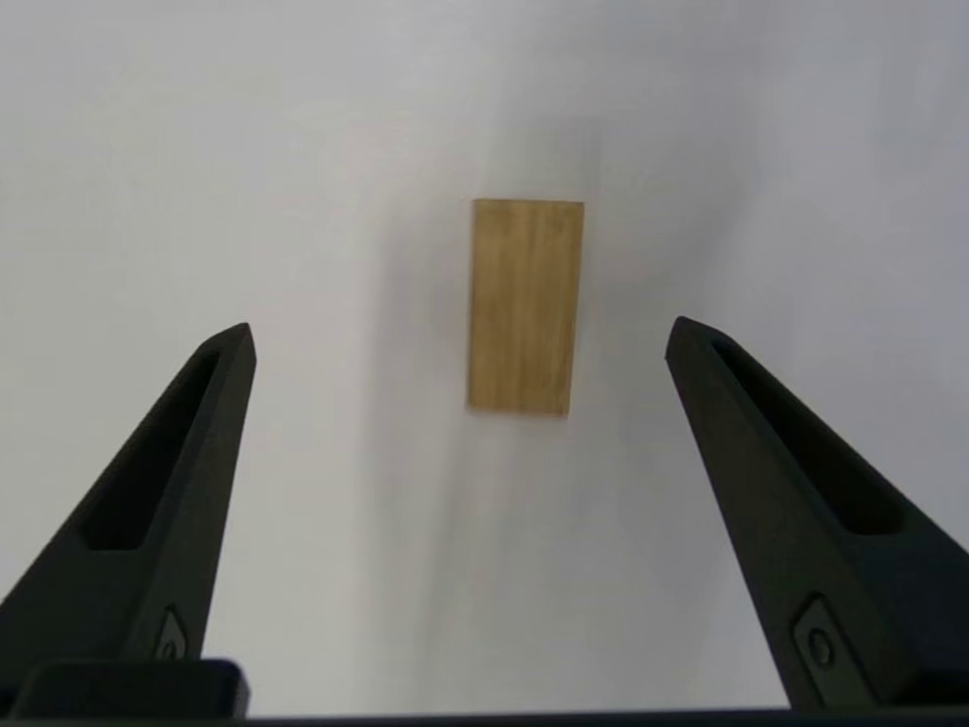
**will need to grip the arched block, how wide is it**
approx. 3 cm

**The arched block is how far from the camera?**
approx. 17 cm

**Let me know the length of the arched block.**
approx. 6 cm

